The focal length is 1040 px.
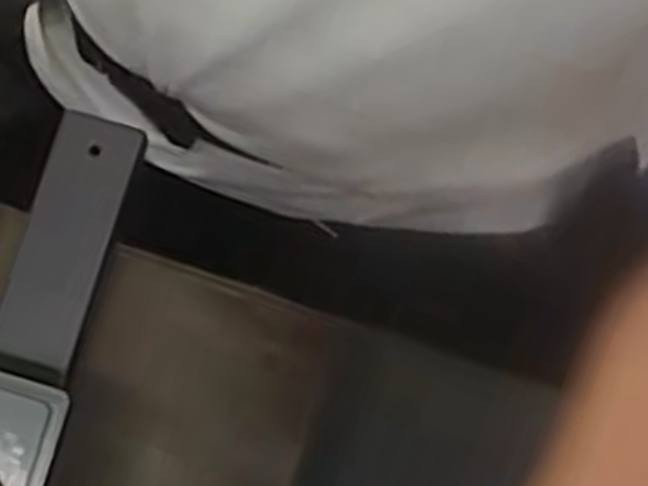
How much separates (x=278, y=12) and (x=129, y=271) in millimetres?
104

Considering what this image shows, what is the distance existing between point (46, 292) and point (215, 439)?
2.80 inches

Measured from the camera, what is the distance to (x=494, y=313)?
1.671 feet

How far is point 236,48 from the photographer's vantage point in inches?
15.25

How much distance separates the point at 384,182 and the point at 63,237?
0.17m

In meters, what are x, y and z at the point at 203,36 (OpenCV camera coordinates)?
(-0.046, -0.078, 0.385)

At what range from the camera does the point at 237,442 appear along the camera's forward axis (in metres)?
0.33

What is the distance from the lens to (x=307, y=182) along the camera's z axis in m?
0.48

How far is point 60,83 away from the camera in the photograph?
52.5cm

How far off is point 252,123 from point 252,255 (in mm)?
102

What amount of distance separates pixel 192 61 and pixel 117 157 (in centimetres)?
8.7

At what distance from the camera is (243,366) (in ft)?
1.11

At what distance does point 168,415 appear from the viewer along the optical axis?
0.33 m

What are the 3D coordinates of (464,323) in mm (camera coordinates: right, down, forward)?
(64, 37, 511)

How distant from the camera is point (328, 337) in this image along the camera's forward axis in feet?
1.11

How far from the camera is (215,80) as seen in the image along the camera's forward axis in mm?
415

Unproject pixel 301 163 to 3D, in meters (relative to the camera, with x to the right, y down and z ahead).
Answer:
(-0.011, -0.035, 0.459)

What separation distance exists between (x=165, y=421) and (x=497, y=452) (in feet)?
0.35
